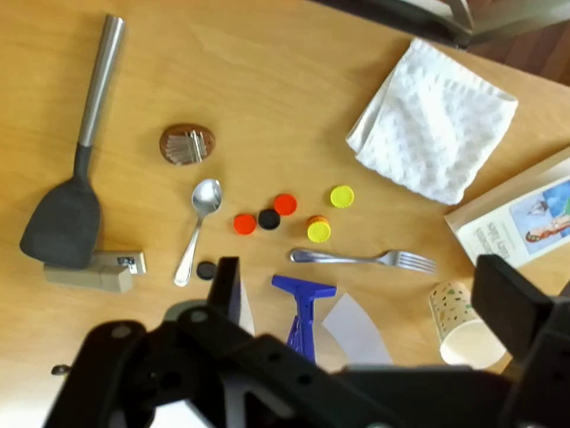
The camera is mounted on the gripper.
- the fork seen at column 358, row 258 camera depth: 25.2 inches
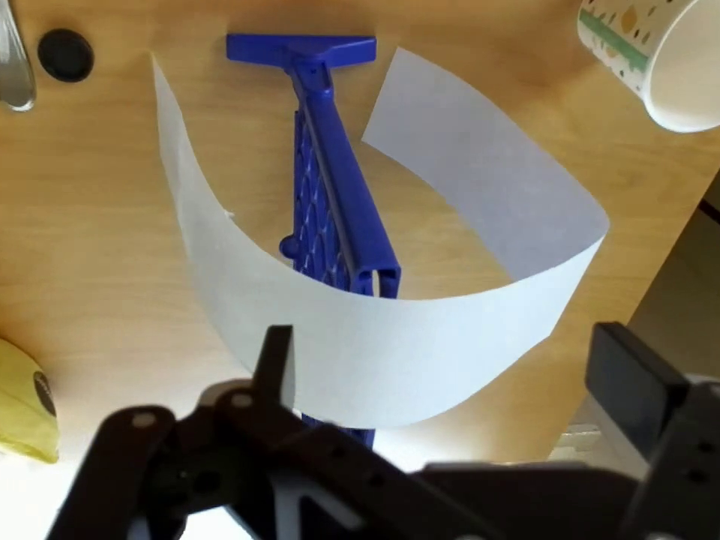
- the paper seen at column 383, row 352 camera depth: 8.0 inches
